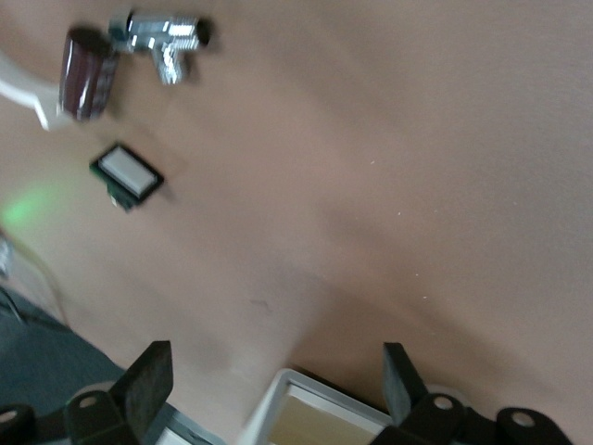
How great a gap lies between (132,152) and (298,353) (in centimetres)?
28.1

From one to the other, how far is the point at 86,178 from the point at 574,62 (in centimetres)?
38.9

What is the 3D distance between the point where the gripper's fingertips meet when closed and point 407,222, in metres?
0.14

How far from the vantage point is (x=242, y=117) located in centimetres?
24.3

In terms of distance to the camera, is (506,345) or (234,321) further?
(234,321)

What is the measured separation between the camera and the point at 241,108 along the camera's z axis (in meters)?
0.24

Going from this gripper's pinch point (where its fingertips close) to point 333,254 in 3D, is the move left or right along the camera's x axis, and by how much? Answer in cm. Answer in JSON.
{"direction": "right", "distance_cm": 3.8}

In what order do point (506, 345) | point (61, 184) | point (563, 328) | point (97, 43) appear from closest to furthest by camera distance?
1. point (97, 43)
2. point (563, 328)
3. point (506, 345)
4. point (61, 184)

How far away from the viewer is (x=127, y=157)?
297mm

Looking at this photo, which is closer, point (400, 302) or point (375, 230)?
point (375, 230)

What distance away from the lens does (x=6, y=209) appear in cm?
46.0

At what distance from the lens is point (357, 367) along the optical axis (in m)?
0.40

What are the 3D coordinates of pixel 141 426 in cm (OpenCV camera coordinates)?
(-5.3, 6.7, 11.9)

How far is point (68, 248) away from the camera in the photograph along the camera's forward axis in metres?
0.47

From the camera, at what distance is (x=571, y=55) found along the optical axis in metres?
0.16

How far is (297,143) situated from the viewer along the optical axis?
0.789 ft

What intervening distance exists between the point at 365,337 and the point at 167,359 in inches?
9.72

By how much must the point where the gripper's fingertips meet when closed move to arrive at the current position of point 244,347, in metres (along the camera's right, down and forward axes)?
(-0.061, 0.093, 0.298)

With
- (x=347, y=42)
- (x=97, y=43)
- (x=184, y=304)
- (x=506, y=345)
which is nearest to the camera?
(x=347, y=42)

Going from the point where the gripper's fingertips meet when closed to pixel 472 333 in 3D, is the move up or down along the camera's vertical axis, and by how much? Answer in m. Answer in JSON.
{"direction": "down", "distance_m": 0.026}

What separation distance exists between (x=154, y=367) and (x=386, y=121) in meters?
0.17

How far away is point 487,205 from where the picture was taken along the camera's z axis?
0.22m

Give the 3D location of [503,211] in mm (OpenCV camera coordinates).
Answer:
(125, -9, 219)

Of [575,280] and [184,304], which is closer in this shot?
[575,280]

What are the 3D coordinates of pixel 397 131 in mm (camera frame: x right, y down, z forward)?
(58, -56, 211)

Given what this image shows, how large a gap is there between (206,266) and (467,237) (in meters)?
0.25

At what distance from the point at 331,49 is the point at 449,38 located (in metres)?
0.06
